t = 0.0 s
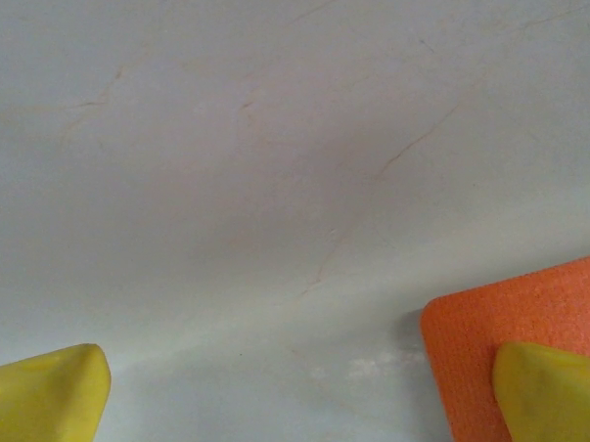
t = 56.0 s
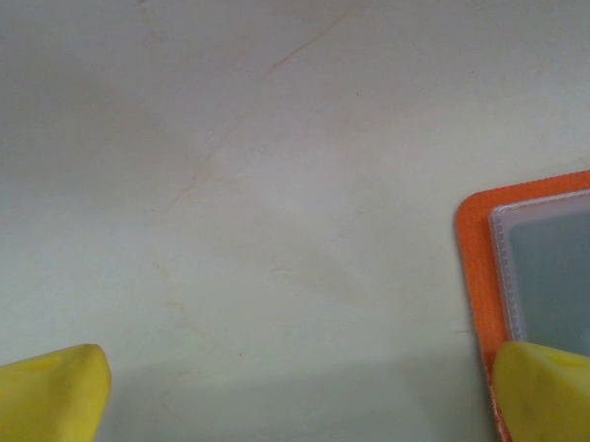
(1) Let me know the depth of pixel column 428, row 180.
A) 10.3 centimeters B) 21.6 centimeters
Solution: A
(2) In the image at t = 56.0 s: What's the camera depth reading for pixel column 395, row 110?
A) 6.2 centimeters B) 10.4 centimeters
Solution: B
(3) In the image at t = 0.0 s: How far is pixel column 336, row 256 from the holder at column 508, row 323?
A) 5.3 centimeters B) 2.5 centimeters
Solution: A
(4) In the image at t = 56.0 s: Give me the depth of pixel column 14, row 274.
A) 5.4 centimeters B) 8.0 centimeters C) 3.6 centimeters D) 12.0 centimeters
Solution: D
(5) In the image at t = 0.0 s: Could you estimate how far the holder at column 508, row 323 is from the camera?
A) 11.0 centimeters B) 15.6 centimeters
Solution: A
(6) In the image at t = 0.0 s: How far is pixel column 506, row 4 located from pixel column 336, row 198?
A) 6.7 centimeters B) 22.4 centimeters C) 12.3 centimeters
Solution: A
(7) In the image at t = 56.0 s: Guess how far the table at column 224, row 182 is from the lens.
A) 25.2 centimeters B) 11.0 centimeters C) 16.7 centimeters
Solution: B
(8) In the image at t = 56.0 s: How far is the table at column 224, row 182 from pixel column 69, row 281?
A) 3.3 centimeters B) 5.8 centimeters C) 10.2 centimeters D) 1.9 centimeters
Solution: B
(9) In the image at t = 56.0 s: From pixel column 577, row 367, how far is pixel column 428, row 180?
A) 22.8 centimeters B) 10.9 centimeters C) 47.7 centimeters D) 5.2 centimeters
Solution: D
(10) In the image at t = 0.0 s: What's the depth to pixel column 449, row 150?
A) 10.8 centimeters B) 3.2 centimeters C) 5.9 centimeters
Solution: A
